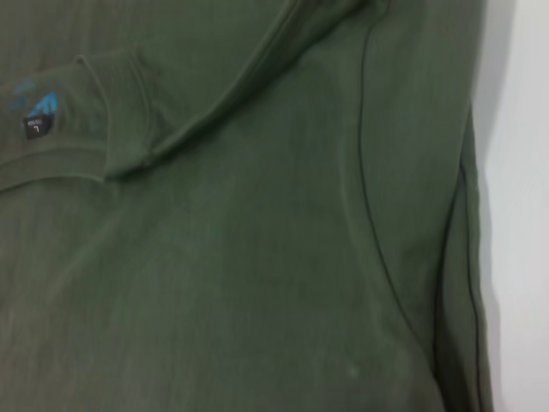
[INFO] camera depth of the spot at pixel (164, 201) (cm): 27.6
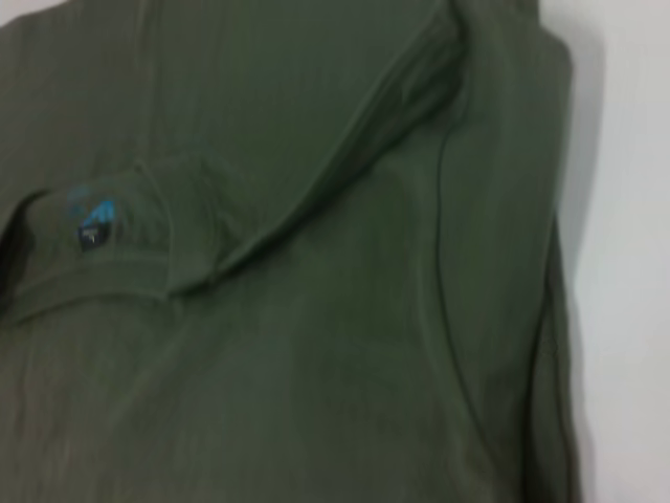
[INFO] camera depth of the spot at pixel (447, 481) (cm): 23.0
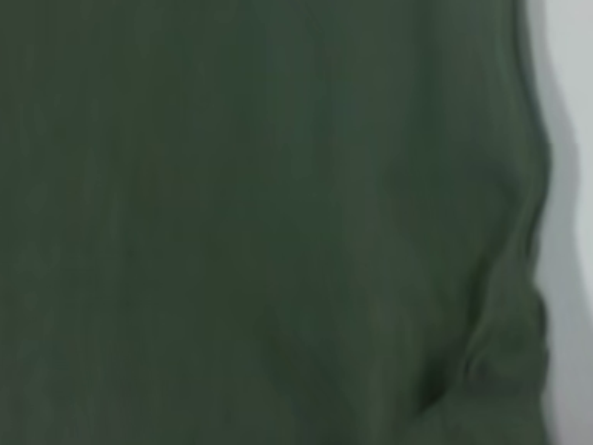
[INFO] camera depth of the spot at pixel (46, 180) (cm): 29.7
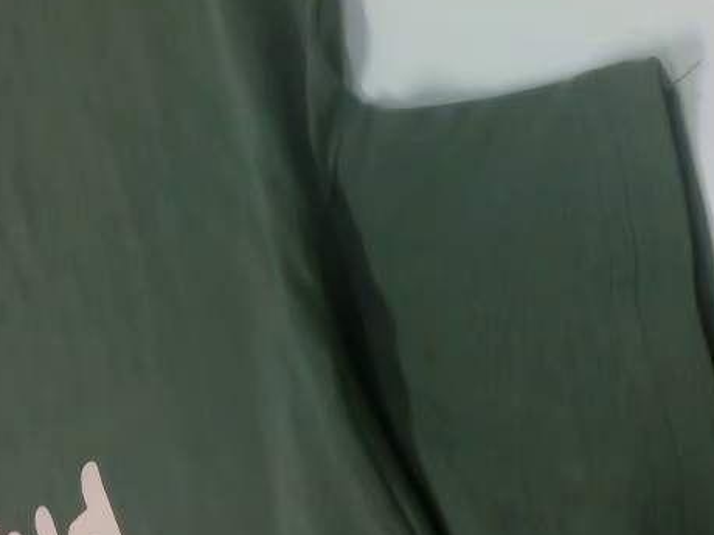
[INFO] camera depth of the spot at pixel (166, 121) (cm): 32.8
